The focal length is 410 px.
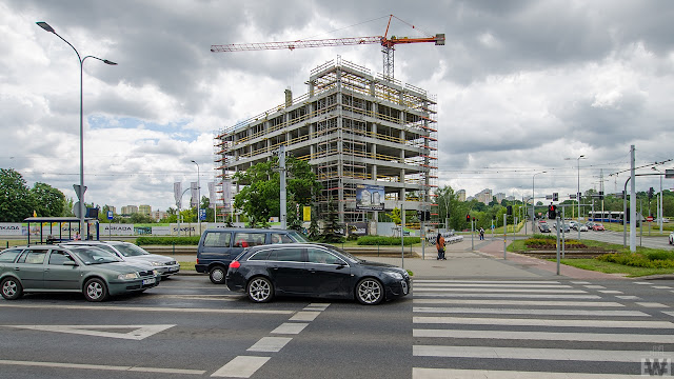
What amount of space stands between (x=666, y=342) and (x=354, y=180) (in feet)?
163

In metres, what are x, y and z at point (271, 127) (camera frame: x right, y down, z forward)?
(-11.54, -10.80, 72.19)

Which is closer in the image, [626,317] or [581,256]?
[626,317]

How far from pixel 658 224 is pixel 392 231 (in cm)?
5887

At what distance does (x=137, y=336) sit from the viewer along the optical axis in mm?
7281

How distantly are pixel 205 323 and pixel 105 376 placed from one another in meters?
2.91

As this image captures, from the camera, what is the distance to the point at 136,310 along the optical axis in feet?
31.5

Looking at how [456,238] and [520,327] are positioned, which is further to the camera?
[456,238]

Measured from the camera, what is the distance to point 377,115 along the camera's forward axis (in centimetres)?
6231

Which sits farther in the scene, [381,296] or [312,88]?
[312,88]

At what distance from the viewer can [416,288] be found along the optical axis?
12.4 metres

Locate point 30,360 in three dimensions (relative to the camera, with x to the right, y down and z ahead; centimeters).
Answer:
(-450, 251, 604)

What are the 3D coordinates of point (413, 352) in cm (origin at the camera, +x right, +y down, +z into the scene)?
(115, 245, 620)

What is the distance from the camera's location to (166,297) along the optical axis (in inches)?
447

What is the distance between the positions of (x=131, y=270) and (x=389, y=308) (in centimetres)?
690

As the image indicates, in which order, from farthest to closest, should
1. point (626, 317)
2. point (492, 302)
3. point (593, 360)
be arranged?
point (492, 302) → point (626, 317) → point (593, 360)

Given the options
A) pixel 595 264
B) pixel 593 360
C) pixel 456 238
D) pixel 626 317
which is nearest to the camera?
pixel 593 360

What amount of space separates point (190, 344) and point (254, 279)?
361 centimetres

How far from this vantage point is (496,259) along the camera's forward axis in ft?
73.5

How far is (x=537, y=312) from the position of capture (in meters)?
9.00

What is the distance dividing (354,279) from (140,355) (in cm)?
495

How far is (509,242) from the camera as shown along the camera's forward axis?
41.5 metres

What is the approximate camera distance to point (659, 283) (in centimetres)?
1345
